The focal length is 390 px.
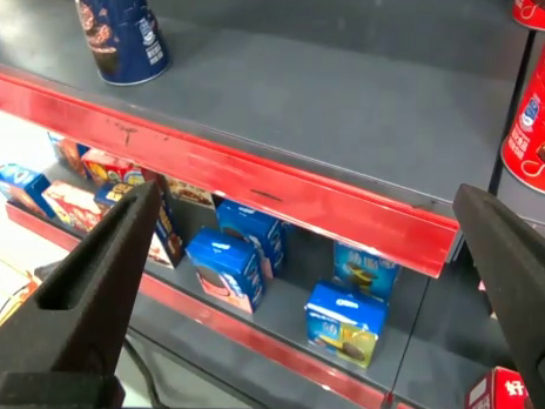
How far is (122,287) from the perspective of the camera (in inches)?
3.70

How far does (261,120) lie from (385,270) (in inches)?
13.28

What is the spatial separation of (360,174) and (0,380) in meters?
0.211

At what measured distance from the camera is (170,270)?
0.690 m

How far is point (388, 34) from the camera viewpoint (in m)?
0.346

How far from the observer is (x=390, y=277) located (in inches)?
21.16

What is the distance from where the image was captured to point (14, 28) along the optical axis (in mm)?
429

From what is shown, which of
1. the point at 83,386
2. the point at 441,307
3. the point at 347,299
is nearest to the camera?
the point at 83,386

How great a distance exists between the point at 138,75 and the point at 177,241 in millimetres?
392

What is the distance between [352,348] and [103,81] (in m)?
0.426

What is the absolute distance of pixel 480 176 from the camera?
0.230 meters

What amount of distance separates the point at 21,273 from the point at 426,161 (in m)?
1.524

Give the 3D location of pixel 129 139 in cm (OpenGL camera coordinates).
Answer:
(-11.7, 5.3, -31.8)

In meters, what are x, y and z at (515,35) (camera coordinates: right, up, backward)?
(0.207, 0.144, -0.320)

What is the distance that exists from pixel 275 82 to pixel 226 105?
0.151 ft

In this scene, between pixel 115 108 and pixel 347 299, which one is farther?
pixel 347 299

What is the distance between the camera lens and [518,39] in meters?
0.316

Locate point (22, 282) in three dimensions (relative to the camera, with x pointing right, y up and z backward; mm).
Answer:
(-878, -276, -1367)

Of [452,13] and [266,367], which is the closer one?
[452,13]

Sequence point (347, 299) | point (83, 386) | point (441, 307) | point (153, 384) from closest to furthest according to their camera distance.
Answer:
point (83, 386), point (347, 299), point (441, 307), point (153, 384)

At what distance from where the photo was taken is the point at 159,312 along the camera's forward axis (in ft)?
3.326

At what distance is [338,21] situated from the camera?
0.372 meters
